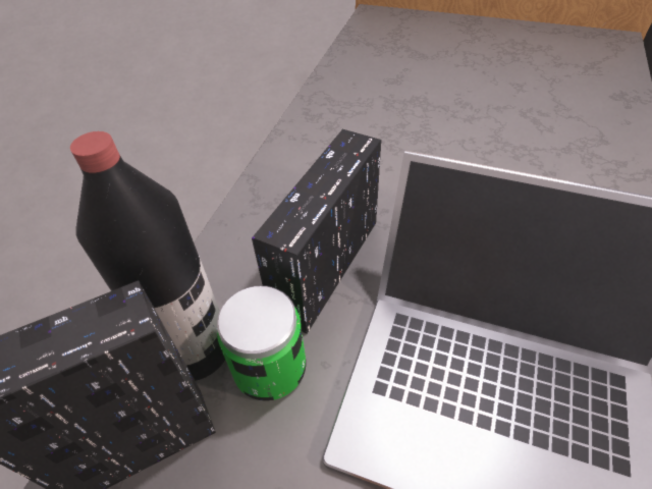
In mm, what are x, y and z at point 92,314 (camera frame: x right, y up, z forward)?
(-181, -54, 361)

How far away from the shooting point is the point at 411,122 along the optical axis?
0.88 metres

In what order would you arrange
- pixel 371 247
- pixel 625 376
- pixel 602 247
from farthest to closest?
pixel 371 247, pixel 625 376, pixel 602 247

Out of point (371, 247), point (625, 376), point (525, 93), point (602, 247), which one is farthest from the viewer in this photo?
point (525, 93)

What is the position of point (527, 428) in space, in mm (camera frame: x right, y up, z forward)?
(211, -193, 489)

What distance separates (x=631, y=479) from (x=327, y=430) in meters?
0.30

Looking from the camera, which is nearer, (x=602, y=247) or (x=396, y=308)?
(x=602, y=247)

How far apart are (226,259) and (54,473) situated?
33.3 centimetres

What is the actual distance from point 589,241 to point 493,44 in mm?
748

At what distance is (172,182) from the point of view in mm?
2184

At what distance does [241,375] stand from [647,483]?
16.24 inches

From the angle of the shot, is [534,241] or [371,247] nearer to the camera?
[534,241]

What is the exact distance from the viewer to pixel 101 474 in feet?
1.48

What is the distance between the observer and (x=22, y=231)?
2.01m

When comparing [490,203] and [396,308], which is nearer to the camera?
[490,203]

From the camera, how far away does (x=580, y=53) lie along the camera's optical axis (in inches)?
40.53

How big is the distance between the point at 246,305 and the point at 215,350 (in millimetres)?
91

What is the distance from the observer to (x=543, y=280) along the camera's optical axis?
0.52 metres

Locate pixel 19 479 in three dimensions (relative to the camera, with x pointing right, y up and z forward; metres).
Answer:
(-0.883, -0.678, 1.344)

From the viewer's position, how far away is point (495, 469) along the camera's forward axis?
465mm

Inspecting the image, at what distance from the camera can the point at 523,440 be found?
481 mm

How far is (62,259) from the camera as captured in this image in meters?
1.90

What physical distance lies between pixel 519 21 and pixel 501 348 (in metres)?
0.93
